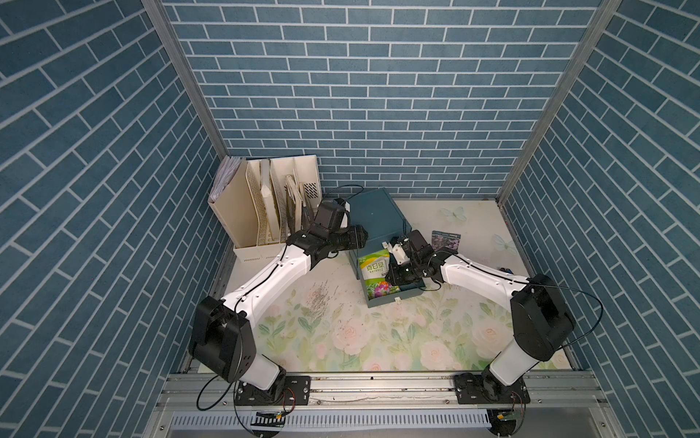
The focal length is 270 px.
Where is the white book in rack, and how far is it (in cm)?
(267, 189), 88.9 cm
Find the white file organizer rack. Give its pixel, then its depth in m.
(290, 194), 0.961 m
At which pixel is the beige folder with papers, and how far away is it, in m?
(233, 200), 0.968 m
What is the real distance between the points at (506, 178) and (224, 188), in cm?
113.1
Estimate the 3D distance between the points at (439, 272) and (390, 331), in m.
0.34
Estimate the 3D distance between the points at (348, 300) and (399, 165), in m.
0.58
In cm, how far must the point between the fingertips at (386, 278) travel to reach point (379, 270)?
3.4
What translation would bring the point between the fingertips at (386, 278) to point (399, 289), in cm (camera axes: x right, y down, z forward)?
3.9, 2.9, -3.3
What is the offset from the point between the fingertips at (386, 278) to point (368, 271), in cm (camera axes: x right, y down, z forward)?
-5.9, -2.0, 0.7
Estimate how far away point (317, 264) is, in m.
0.61
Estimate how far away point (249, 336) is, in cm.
43.5
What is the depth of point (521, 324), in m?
0.47
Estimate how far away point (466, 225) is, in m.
1.16
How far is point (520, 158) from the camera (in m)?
1.09
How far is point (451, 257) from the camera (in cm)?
63.7
